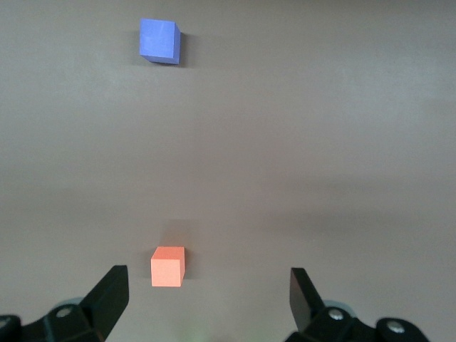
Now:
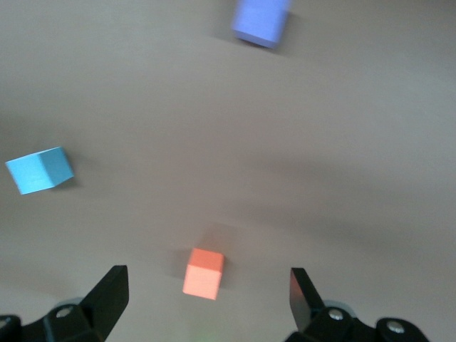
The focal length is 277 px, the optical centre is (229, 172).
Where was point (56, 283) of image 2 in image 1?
[42, 307]
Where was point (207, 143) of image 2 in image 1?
[146, 151]
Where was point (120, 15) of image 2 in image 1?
[54, 62]
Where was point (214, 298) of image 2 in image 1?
[179, 285]
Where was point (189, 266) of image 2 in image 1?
[152, 259]
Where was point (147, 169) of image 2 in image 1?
[101, 184]
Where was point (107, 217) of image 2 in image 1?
[76, 234]
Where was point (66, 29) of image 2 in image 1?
[12, 82]
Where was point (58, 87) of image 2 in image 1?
[14, 130]
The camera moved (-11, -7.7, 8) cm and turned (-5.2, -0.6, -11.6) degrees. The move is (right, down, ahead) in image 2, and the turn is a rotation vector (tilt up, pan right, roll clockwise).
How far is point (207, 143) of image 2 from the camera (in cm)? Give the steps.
Match in image 1: (146, 151)
Lens distortion: small
Without the rotation = (146, 151) rotated by (5.2, 0.6, 11.6) degrees = (157, 110)
Shift in x = 157 - 207 = -50 px
Pixels from centre = 157 - 229 = -72 px
Depth = (focal length * move right - pixels from centre * move ahead) / shift = (277 * (-11) - (-72) * 8) / (-50) = (-3047 - (-576)) / (-50) = -2471 / (-50) = 49.4 cm
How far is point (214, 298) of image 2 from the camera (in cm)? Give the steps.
Match in image 1: (179, 285)
Lens distortion: small
Without the rotation = (179, 285) rotated by (5.2, 0.6, 11.6) degrees = (165, 245)
Shift in y = 245 - 298 = -53 px
Pixels from centre = 245 - 172 = 73 px
Depth = (focal length * move down - pixels from centre * move ahead) / shift = (277 * (-7.7) - 73 * 8) / (-53) = (-2132.9 - 584) / (-53) = -2716.9 / (-53) = 51.3 cm
